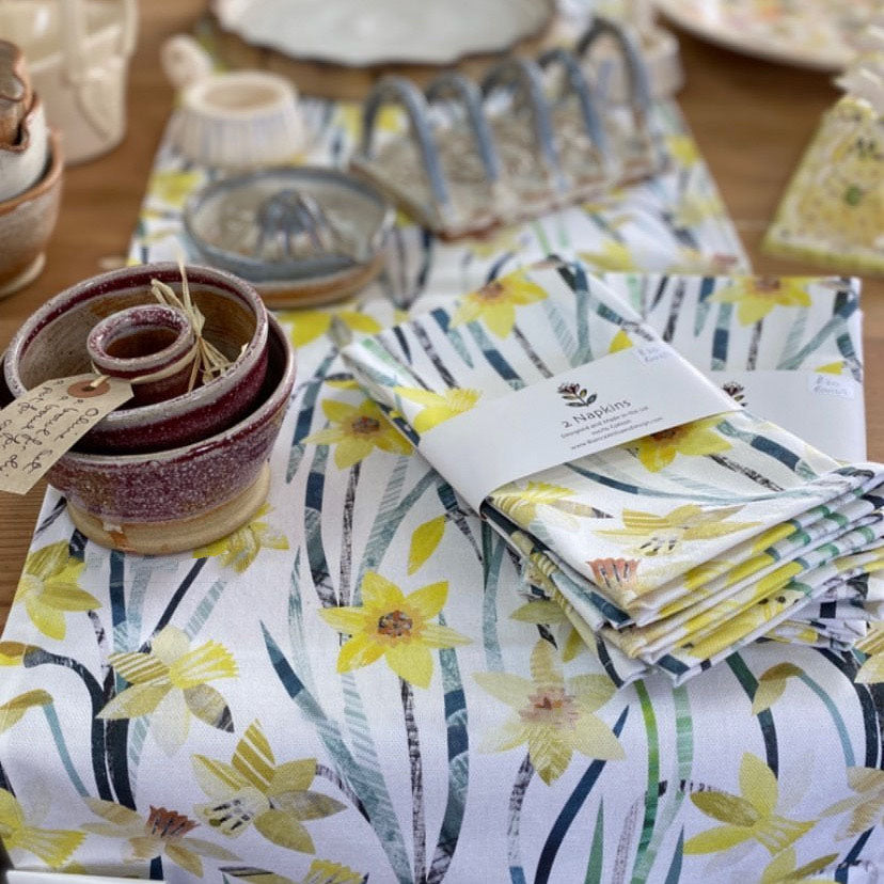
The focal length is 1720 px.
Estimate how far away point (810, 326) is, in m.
0.869
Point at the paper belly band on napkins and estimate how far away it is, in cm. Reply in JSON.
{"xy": [567, 419], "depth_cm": 78.1}
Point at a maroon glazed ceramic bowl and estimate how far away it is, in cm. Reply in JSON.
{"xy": [183, 477], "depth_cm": 72.5}
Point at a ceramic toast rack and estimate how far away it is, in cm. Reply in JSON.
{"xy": [511, 138], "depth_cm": 108.1}
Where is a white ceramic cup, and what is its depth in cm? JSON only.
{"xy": [231, 112], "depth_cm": 107.3}
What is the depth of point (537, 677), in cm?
73.1
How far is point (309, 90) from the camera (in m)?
1.162
